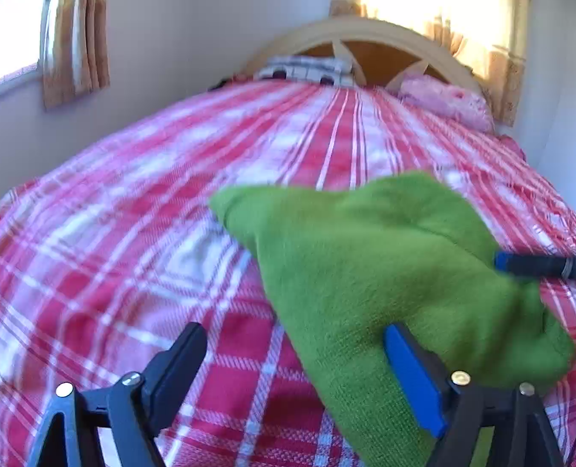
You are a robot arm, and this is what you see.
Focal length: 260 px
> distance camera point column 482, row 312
5 inches
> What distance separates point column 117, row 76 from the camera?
40 inches
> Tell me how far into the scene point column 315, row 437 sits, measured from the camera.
4 inches
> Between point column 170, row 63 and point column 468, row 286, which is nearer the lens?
Point column 468, row 286
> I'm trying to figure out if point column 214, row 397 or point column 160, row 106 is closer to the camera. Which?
Point column 214, row 397
